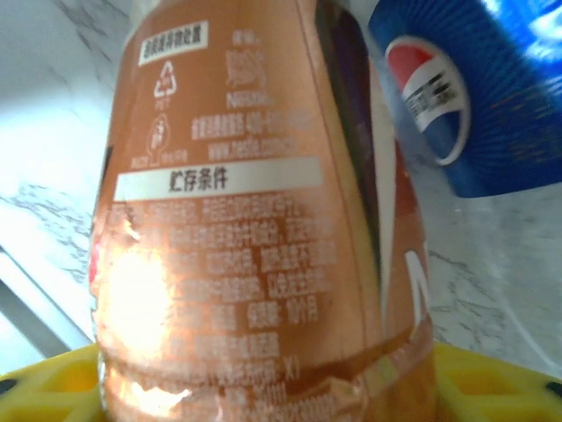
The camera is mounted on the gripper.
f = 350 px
Input: If I'm looking through this camera, how far away is point [124, 111]?
A) 0.026m
B) 0.068m
C) 0.109m
D) 0.042m
Output: B
Input: How far away does the orange-labelled bottle at [263, 220] sit from the point where this was shot?
A) 0.013m
B) 0.056m
C) 0.035m
D) 0.021m
Output: B
Input: Of the two, point [491, 172] and point [442, 192], which is closest to the camera?
A) point [491, 172]
B) point [442, 192]
Output: A
Input: For my depth test, please say which of point [294, 298] and point [106, 115] is the farther object.
A) point [294, 298]
B) point [106, 115]
Output: B
